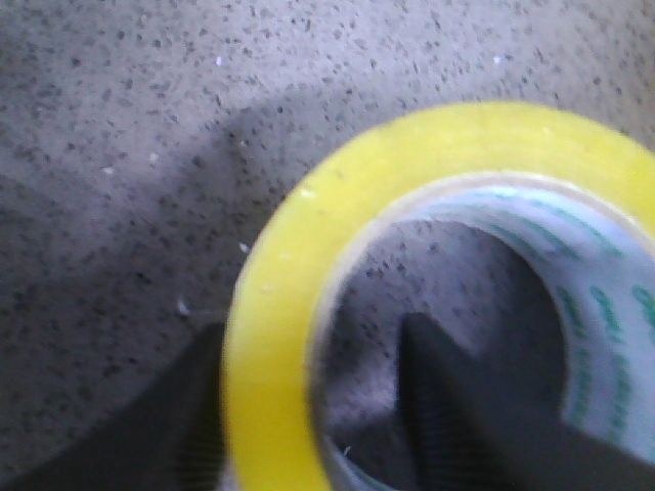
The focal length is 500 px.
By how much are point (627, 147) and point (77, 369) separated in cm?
14.1

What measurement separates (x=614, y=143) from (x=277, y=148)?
89 mm

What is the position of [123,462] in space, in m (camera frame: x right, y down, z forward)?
(-0.027, 0.031, 0.066)

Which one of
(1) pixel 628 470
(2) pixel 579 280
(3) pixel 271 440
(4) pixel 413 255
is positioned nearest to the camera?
(1) pixel 628 470

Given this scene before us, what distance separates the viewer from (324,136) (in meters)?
0.154

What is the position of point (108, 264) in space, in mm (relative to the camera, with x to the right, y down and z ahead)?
(-61, 11, 139)

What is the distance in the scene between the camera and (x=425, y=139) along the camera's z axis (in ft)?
0.316

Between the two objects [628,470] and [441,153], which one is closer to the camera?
[628,470]

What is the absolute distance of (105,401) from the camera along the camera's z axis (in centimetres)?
13.4

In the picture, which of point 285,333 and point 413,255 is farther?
point 413,255

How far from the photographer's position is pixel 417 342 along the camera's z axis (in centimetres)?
10.3

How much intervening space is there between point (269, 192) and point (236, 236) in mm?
16

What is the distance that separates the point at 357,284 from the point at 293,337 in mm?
56

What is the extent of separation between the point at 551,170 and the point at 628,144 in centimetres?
1.7

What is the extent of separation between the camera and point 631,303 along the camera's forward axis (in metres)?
0.114

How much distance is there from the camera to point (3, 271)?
13.4cm

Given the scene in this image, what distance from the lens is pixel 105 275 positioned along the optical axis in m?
0.139

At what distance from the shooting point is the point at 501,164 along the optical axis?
9.7 cm

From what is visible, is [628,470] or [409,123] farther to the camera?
[409,123]

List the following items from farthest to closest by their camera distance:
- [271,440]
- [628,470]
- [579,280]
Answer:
[579,280]
[271,440]
[628,470]

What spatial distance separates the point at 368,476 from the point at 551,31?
0.476ft

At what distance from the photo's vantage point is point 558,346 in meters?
0.147

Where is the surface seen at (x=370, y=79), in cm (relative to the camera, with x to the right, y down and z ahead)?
(1.3, -4.5, 15.8)
